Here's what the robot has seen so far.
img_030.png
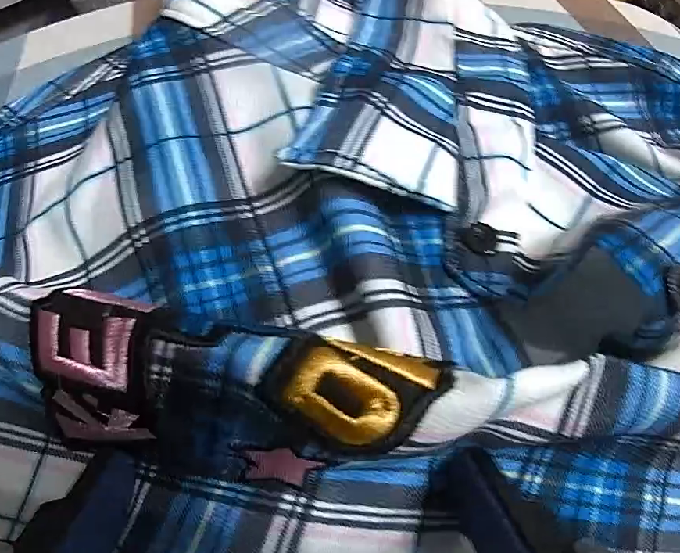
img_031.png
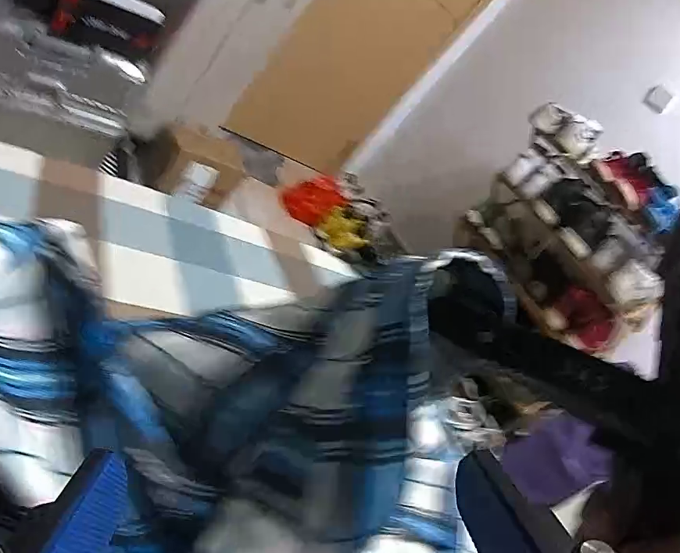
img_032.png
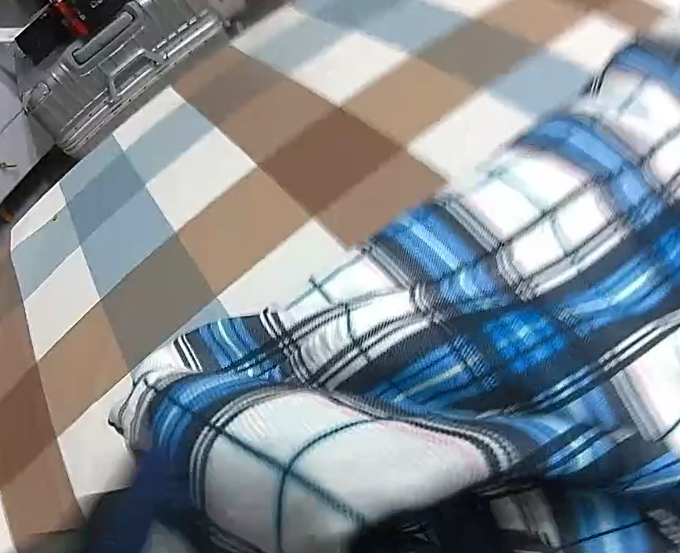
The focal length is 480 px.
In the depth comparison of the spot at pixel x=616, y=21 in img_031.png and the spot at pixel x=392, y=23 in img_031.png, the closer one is the spot at pixel x=616, y=21 in img_031.png.
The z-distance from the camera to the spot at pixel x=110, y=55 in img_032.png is 37.9 inches.
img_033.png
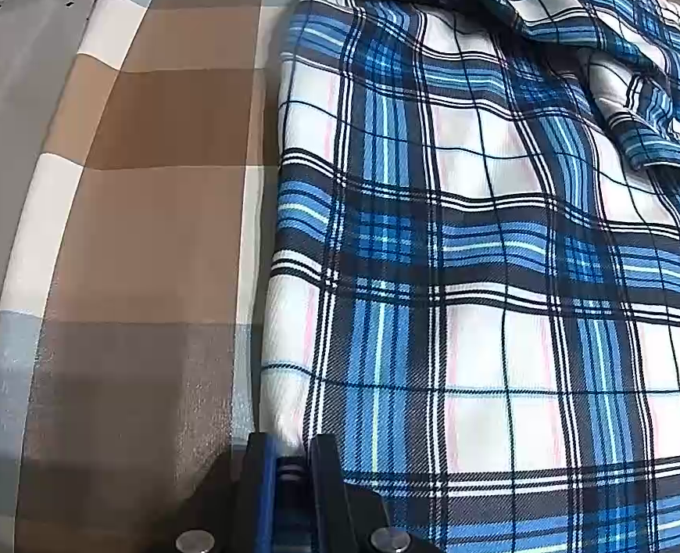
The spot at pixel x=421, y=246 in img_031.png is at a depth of 79.4 inches.
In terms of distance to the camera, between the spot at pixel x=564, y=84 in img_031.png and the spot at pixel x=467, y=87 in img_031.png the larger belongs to the spot at pixel x=467, y=87 in img_031.png.
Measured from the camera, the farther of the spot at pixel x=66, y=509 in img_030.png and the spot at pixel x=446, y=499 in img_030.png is the spot at pixel x=446, y=499 in img_030.png.
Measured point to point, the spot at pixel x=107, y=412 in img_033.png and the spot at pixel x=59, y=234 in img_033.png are 2.9 inches apart.
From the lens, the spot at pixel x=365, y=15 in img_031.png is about 75.5 inches away.
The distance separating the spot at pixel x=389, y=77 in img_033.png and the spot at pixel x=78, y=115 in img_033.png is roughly 5.8 inches.
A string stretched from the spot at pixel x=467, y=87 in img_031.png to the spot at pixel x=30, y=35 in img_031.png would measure 69.9 inches.
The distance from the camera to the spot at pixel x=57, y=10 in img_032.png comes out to 34.7 inches.
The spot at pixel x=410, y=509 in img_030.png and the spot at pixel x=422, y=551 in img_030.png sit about 0.4 inches from each other.
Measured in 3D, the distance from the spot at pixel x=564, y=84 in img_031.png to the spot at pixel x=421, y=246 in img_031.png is 36.6 inches.
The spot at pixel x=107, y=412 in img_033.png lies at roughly 5.1 inches from the camera.
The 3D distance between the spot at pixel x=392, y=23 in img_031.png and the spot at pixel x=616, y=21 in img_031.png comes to 39.7 inches.
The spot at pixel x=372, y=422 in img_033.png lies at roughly 5.5 inches from the camera.
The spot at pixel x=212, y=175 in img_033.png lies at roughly 7.1 inches from the camera.
